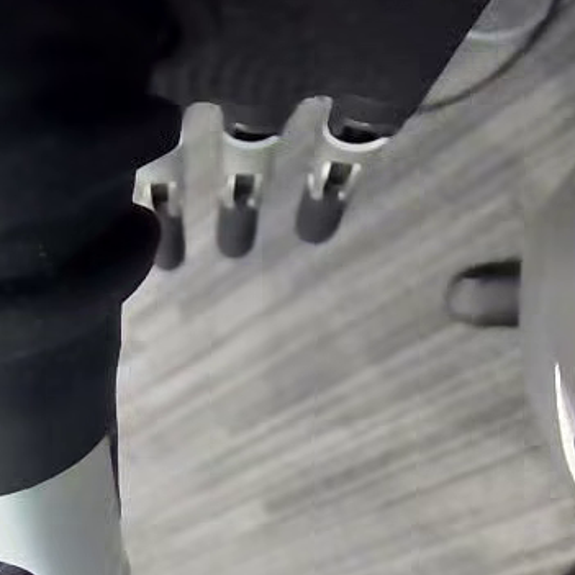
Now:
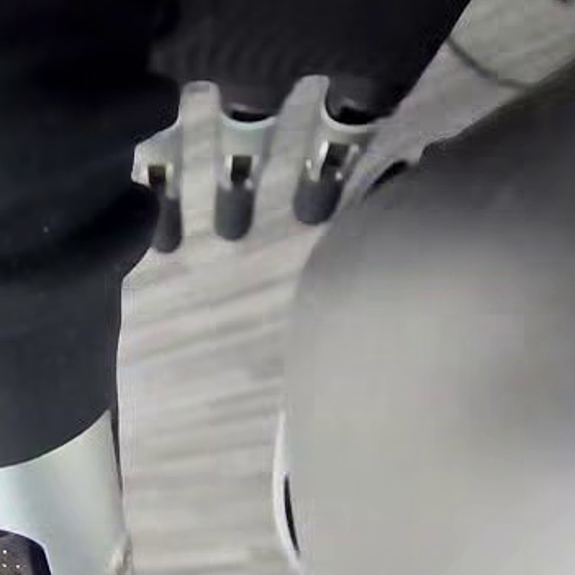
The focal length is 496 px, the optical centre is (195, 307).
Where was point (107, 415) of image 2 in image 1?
on the gripper
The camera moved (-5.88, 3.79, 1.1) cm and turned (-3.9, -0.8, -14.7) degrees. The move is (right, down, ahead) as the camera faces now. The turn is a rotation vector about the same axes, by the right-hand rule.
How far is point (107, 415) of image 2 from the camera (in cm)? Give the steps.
Same point in image 1: it moves with the camera, so can't triangulate
Depth by eye ≈ 6.8 cm
